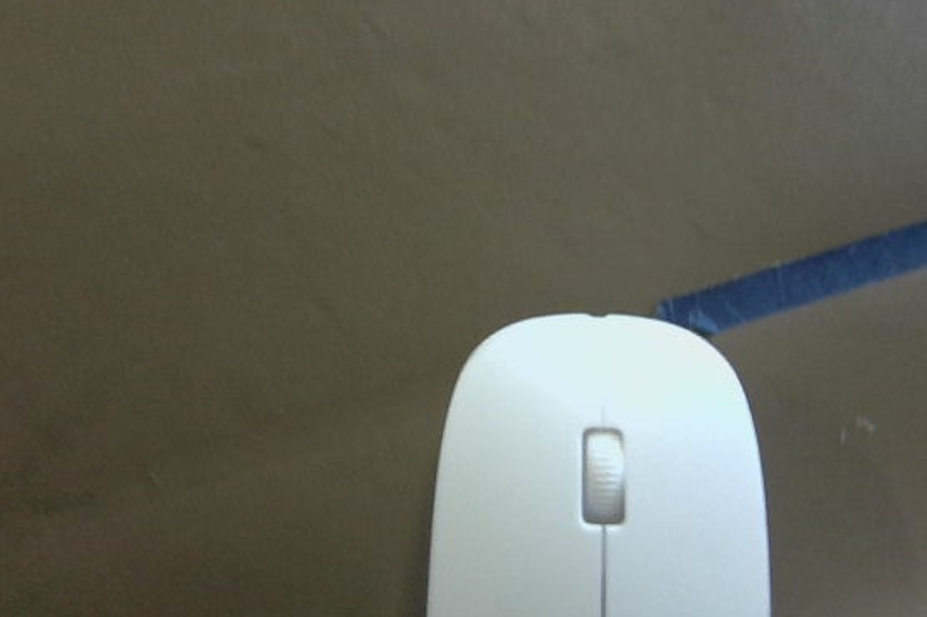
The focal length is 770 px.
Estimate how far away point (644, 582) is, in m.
0.128
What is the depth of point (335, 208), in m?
0.167
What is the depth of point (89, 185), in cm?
16.4
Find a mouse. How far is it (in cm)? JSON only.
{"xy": [601, 539], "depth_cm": 13.0}
